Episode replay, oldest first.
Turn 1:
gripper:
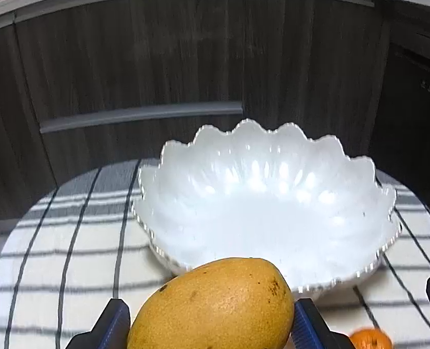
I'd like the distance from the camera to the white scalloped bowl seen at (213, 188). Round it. approximately 0.41 m
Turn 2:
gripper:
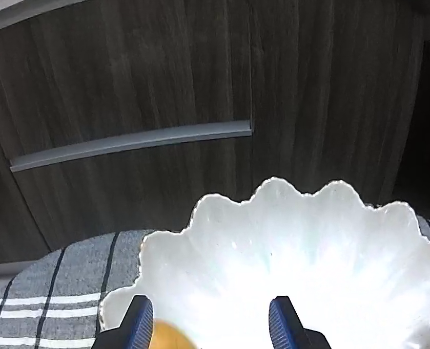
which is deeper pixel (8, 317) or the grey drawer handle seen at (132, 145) the grey drawer handle seen at (132, 145)
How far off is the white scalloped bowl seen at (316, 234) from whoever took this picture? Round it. approximately 0.27 m
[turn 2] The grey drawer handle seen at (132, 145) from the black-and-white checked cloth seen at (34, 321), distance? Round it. approximately 0.48 m
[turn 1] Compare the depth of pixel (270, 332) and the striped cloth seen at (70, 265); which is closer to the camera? pixel (270, 332)
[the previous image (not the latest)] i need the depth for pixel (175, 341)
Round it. approximately 0.09 m
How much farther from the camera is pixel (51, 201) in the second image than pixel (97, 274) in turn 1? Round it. 0.42 m
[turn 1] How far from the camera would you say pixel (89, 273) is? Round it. approximately 0.31 m
